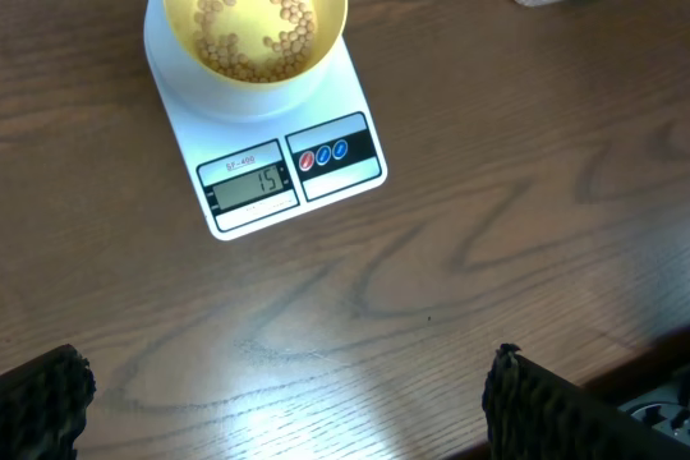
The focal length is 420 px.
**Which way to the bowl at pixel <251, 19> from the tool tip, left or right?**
Left, I think.

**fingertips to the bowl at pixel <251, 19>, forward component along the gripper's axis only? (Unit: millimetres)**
271 millimetres.

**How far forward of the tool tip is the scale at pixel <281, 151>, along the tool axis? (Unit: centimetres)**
That'd be 25.0 centimetres.

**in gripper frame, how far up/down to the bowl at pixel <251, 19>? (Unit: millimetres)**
The gripper should go 77 millimetres up.

